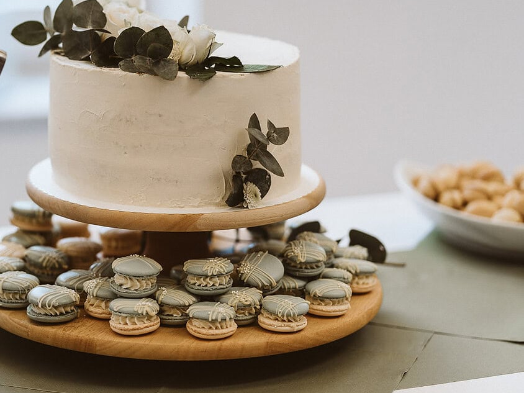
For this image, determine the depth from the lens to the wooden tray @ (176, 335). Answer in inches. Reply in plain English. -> From the lens, the wooden tray @ (176, 335) is about 45.5 inches away.
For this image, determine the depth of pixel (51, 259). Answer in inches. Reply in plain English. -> From the lens, pixel (51, 259) is about 50.3 inches away.
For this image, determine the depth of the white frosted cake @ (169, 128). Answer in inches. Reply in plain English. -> From the lens, the white frosted cake @ (169, 128) is about 46.5 inches away.
